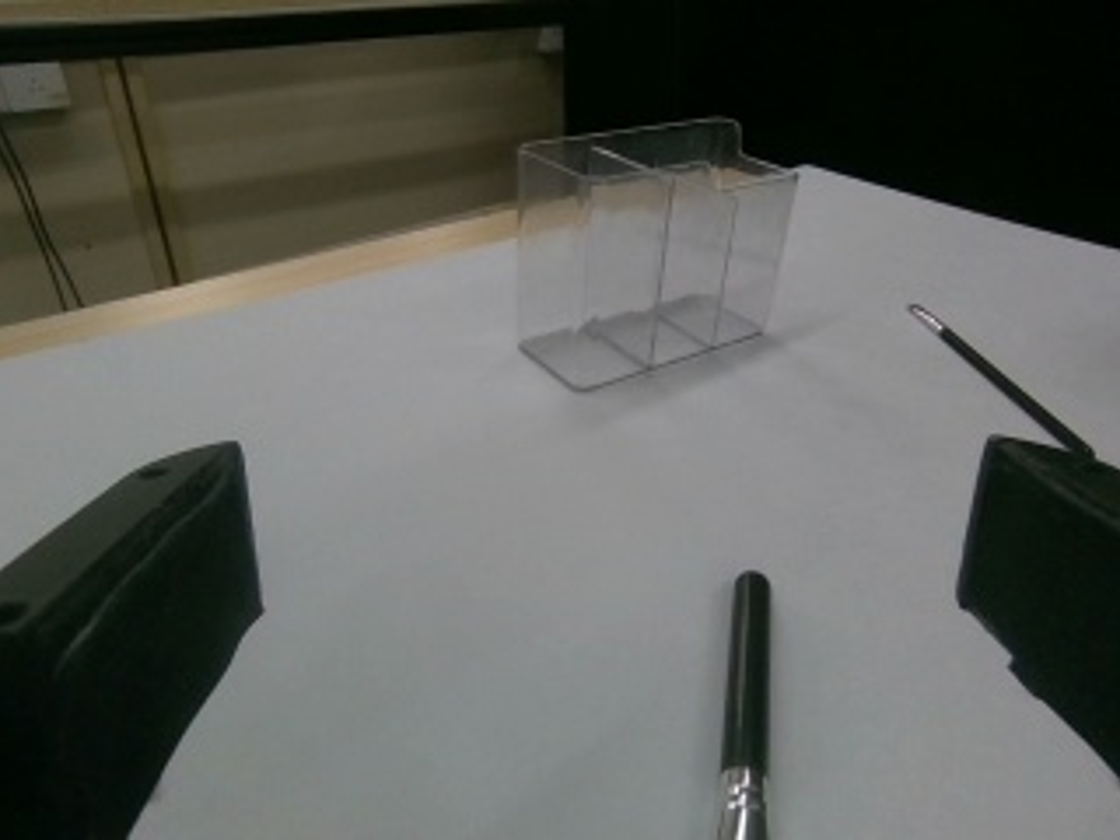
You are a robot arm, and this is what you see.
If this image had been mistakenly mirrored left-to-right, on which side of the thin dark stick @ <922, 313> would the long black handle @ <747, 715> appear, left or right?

right

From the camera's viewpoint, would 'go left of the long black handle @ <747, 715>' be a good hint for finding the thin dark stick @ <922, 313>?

no

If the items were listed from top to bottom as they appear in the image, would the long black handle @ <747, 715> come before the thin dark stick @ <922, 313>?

no

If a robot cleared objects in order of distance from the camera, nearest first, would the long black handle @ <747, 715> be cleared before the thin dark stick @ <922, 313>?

yes

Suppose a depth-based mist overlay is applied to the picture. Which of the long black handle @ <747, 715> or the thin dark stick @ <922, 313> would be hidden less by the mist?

the long black handle

